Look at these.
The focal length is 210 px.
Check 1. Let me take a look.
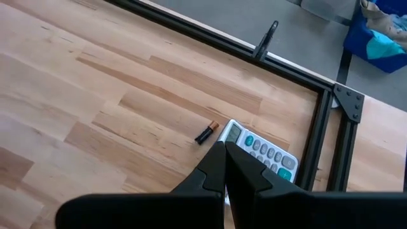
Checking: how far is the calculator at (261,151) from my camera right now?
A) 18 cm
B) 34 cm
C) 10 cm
B
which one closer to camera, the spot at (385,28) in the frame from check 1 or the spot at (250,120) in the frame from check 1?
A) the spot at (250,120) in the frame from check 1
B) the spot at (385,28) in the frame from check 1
A
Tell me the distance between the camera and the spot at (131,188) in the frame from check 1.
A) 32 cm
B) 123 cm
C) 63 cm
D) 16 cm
A
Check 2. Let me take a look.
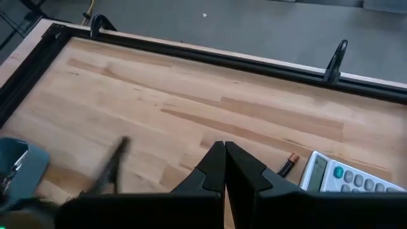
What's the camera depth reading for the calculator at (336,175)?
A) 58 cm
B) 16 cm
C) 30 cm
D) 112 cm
C
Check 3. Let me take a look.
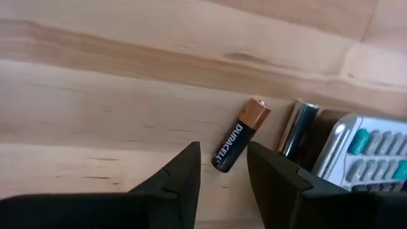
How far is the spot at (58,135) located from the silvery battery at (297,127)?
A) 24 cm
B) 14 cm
B
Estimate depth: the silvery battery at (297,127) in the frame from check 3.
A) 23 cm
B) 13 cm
B
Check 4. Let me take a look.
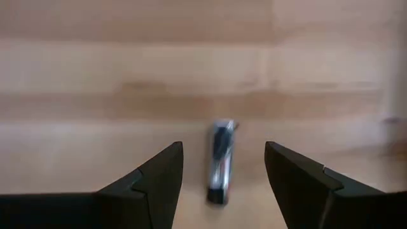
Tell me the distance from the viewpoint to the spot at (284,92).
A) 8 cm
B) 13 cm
B
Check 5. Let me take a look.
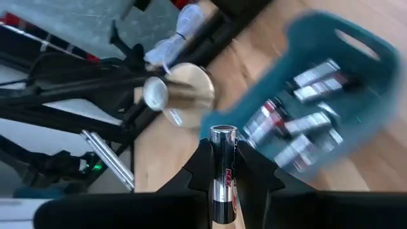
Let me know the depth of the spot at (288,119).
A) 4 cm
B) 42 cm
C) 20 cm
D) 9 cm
C
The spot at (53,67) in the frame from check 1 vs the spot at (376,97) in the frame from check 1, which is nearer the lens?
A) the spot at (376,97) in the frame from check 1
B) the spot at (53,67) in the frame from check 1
B
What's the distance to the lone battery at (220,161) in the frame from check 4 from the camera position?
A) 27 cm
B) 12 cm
B
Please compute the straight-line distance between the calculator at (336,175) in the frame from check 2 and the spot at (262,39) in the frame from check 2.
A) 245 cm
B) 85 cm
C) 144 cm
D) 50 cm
C
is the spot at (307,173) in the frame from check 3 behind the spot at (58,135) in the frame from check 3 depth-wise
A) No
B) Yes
A
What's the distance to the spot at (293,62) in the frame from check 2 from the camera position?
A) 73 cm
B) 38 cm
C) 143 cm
C
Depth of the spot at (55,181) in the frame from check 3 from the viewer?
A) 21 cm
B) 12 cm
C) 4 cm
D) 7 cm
B
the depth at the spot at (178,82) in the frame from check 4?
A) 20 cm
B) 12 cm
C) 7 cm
B
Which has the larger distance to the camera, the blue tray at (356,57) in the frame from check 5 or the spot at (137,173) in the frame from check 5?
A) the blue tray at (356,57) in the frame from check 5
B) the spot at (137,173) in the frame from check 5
B
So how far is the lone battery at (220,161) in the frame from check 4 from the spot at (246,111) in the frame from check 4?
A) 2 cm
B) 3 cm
B
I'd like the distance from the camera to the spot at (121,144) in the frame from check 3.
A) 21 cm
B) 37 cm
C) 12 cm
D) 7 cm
C
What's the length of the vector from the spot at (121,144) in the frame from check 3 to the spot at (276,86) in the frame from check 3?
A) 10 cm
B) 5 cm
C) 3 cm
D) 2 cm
A
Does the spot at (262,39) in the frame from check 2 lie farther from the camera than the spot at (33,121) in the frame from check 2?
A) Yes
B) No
A
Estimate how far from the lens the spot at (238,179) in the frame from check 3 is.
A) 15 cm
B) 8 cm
A
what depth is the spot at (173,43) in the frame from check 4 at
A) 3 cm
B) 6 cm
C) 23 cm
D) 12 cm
D
